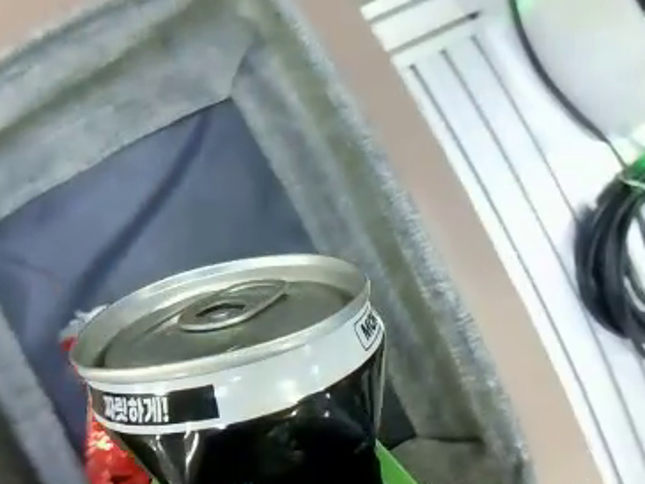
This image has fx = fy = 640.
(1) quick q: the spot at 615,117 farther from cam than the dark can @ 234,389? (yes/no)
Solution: Yes
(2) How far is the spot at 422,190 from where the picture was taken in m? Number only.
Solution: 0.336
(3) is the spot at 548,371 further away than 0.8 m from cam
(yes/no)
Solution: No
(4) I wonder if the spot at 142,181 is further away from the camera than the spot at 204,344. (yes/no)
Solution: Yes
